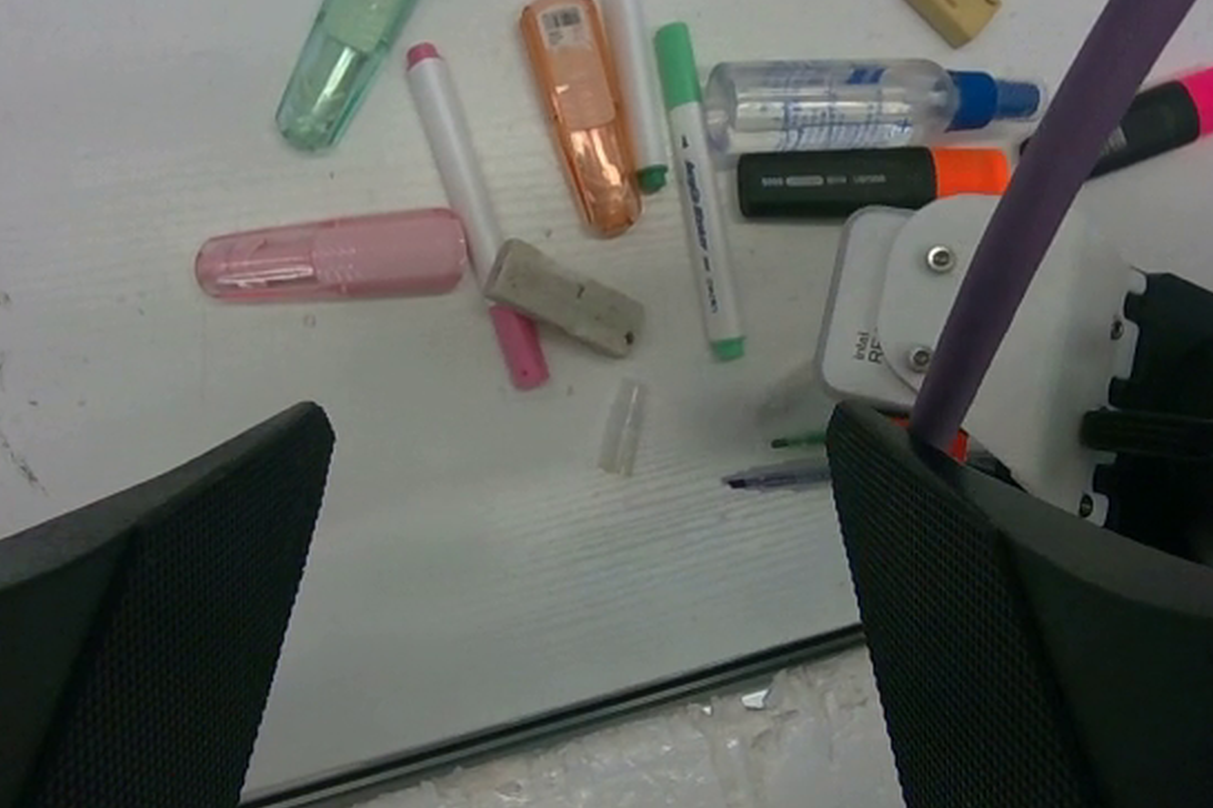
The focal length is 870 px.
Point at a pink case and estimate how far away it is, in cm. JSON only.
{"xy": [396, 254], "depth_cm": 28.1}
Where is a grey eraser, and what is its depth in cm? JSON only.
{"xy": [529, 283], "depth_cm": 28.3}
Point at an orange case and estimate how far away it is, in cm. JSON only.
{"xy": [565, 38], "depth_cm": 29.8}
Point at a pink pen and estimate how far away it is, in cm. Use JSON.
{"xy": [432, 87], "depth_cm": 29.1}
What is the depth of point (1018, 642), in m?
0.08
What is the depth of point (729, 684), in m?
0.31
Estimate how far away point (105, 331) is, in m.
0.28
